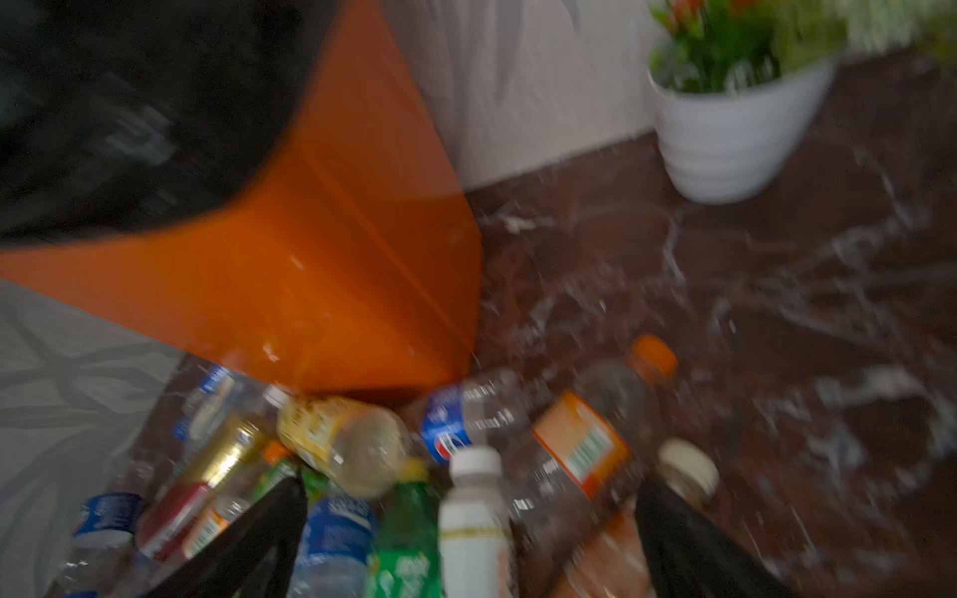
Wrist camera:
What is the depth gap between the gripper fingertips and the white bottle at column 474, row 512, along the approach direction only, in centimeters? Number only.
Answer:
8.4
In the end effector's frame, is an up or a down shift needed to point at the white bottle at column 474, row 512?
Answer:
down
